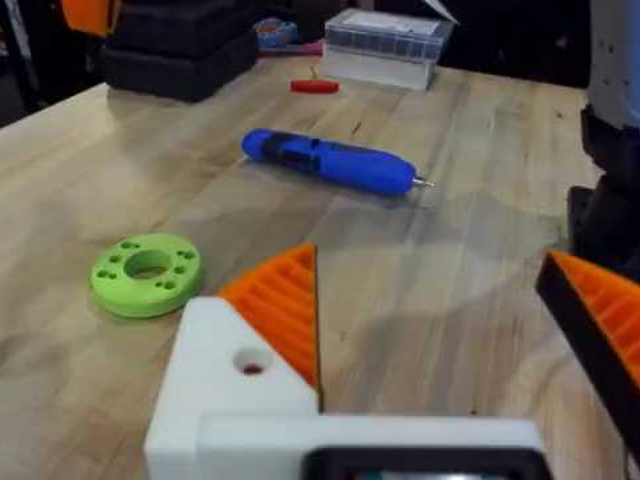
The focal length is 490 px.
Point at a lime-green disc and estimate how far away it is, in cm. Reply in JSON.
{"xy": [146, 274], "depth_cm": 42.1}
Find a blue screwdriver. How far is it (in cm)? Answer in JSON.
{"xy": [374, 171], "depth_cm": 51.6}
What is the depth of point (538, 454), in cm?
10.4
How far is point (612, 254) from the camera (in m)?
0.437
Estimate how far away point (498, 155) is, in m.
0.635
